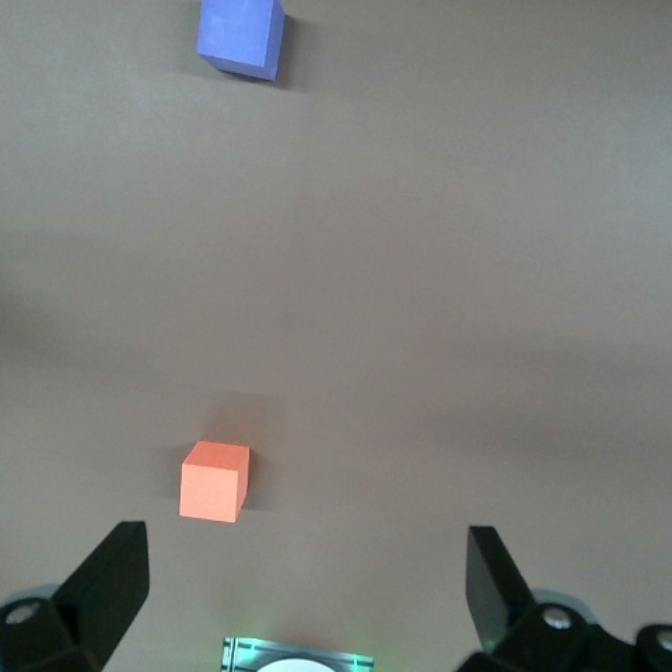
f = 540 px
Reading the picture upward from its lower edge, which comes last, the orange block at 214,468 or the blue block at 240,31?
the blue block
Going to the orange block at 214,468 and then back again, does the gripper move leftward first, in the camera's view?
yes
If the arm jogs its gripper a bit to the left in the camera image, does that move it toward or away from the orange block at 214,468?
toward
